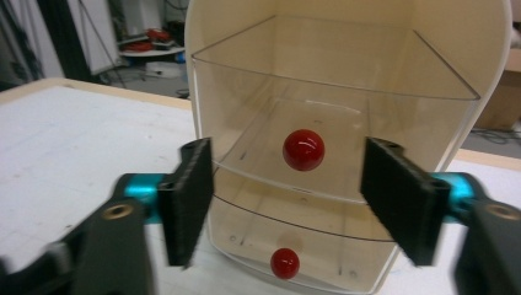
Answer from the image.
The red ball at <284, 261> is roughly 0.6 inches across.
